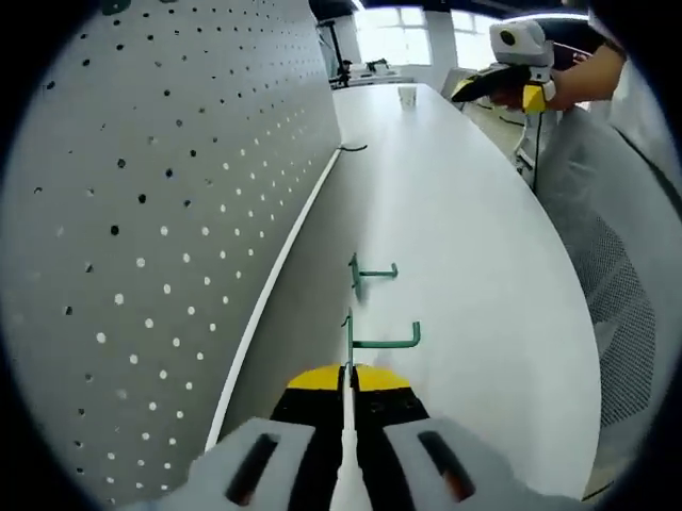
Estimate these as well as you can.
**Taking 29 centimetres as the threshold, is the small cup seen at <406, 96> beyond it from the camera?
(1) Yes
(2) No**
(1) Yes

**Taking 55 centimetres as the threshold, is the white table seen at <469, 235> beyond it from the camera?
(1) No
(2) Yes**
(1) No

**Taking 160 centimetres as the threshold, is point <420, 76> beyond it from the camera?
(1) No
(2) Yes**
(2) Yes

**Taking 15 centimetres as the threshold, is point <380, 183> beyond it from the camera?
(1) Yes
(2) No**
(1) Yes

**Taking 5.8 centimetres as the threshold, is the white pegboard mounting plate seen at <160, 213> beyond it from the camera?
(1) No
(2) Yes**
(2) Yes

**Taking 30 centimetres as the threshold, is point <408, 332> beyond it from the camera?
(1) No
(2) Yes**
(1) No

